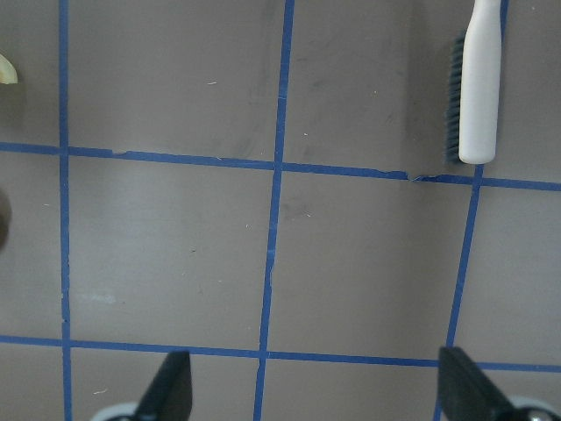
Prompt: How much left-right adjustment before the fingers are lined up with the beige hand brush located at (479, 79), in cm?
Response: right by 18.4

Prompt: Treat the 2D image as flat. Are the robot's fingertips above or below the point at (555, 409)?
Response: above

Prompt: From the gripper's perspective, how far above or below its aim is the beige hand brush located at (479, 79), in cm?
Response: up by 16.4

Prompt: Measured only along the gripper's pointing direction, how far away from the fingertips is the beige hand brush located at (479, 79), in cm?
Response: 26.8

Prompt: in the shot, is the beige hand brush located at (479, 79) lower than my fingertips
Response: no

